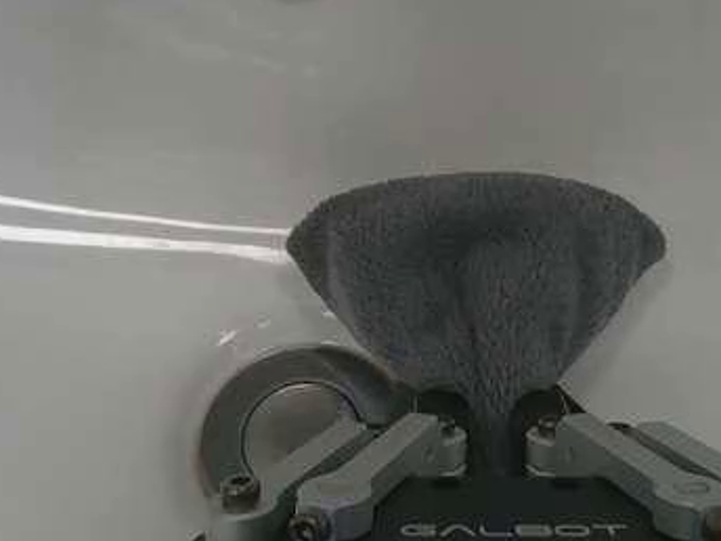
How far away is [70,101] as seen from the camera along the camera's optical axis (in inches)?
9.37

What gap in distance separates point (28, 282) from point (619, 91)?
0.184m

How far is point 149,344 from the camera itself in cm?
25.2

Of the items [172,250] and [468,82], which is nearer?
[468,82]

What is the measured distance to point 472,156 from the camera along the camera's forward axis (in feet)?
0.781

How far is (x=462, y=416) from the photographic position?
16.4 cm

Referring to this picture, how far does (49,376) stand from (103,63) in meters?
0.093

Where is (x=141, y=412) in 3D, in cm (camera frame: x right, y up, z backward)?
(-6.2, -4.0, -24.5)

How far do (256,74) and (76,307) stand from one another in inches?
3.57

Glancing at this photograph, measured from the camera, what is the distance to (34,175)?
25.1 centimetres

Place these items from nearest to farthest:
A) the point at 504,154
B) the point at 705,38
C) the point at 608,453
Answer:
the point at 608,453 → the point at 705,38 → the point at 504,154

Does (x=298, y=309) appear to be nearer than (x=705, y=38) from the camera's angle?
No

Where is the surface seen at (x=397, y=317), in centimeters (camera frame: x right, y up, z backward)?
(0.8, -1.0, -18.2)

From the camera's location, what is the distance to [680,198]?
0.233 meters

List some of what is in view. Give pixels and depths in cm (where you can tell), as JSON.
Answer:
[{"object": "round chrome drain ring", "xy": [256, 412]}, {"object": "towel", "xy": [481, 271], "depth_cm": 18.2}]

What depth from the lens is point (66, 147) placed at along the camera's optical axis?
24.6cm

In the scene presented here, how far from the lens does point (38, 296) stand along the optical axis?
257 millimetres

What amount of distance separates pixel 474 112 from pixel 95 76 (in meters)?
0.107
